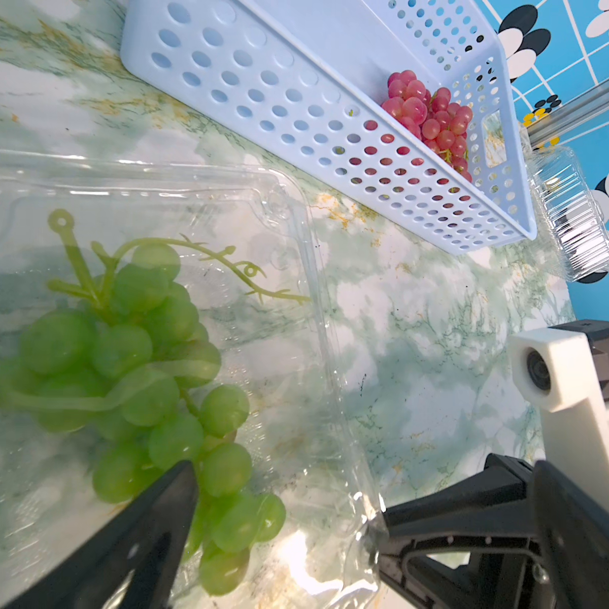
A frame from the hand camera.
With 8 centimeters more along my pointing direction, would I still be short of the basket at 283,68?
Yes.
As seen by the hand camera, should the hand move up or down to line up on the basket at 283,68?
Up.
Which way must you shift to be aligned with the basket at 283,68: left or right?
Left.
